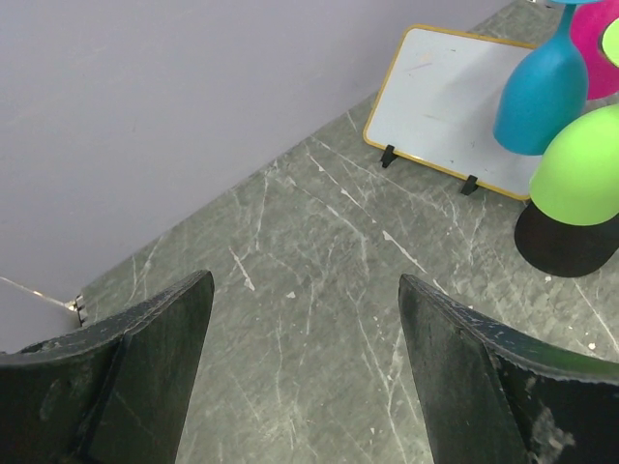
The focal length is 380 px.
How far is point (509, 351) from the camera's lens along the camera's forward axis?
78mm

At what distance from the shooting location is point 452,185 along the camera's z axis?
62.2 centimetres

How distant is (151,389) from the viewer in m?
0.099

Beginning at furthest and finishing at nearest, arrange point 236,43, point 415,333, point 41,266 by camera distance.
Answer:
point 41,266 > point 236,43 > point 415,333

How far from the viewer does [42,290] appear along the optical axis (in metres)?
0.668

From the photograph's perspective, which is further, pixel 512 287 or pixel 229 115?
pixel 229 115

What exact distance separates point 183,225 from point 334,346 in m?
0.378

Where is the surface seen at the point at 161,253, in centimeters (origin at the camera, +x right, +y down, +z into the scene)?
(-27.5, 3.6, 70.4)

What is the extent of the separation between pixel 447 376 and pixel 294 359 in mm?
461

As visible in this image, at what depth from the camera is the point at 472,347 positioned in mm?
88

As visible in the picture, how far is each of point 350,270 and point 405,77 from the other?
34.2 centimetres

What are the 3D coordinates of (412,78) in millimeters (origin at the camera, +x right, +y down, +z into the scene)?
(176, -263, 636)

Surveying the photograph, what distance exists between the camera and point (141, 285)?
0.678 metres

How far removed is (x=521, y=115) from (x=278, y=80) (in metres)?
0.400

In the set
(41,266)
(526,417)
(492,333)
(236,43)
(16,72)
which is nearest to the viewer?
(526,417)

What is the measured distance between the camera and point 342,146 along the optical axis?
0.727 meters

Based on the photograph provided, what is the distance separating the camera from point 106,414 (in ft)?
0.252

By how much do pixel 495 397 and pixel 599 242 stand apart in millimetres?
556

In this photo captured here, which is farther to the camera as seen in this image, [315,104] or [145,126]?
[315,104]

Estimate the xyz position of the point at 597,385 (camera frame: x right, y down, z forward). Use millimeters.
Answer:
(40, 21, 51)

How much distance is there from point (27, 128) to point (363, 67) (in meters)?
0.557

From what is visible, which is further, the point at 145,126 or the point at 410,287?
the point at 145,126

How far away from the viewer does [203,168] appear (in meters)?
0.684
